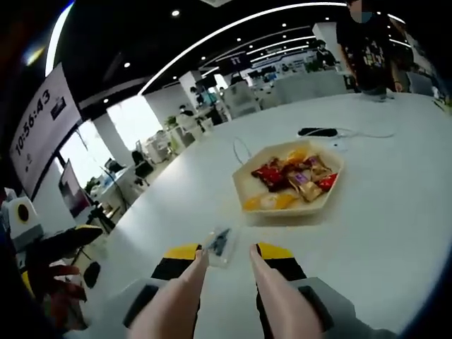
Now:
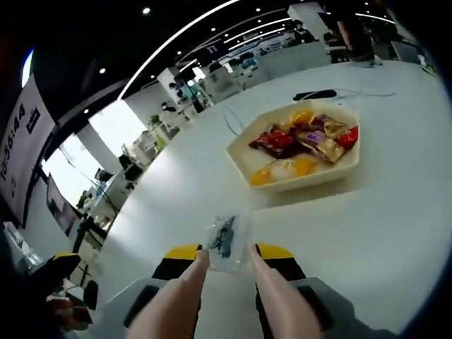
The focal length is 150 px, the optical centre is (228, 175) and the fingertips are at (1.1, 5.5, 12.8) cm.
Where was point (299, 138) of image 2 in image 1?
[288, 176]
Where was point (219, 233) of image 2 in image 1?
[216, 239]
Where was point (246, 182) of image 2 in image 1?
[240, 206]
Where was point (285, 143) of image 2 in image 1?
[276, 180]
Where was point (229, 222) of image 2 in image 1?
[225, 233]
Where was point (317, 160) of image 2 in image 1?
[298, 196]
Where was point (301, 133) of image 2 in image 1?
[291, 172]
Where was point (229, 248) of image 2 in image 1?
[221, 251]
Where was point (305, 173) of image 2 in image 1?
[283, 207]
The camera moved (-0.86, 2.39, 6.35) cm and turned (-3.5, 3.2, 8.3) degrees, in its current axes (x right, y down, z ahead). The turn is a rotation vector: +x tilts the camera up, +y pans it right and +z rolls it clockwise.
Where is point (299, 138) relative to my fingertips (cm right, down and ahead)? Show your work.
Match in image 1: (288, 176)
Lens distortion: too large to triangulate
Depth by eye ≈ 18.6 cm
Right of the camera ≈ 9.7 cm
Down from the camera ≈ -5.1 cm
Offset = (right, down, depth) - fingertips = (9.7, -5.1, 18.6) - (1.1, 5.5, 12.8) = (8.6, -10.6, 5.8) cm
Between the fingers? no
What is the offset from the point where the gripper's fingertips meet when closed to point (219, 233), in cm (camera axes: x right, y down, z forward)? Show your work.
Match in image 1: (216, 239)
Lens distortion: small
Without the rotation = (216, 239) rotated by (3.5, -3.2, -8.3) degrees = (216, 230)
Shift in x = 216 - 219 = -3 px, too small to triangulate
Depth by eye ≈ 15.9 cm
Right of the camera ≈ -1.1 cm
Down from the camera ≈ 6.5 cm
Offset = (right, down, depth) - fingertips = (-1.1, 6.5, 15.9) - (1.1, 5.5, 12.8) = (-2.2, 1.0, 3.1) cm
Between the fingers? no
